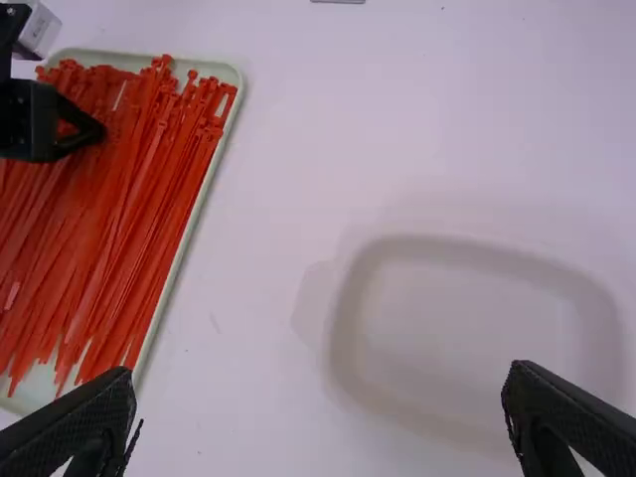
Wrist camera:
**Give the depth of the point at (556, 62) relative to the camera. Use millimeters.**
342 mm

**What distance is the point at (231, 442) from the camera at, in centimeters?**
30.6 cm

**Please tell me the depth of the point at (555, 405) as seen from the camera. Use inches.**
3.0 in

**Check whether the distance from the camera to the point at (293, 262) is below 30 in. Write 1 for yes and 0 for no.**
1

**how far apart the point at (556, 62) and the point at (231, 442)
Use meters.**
0.426 m

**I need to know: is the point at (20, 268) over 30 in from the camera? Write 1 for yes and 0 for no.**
0

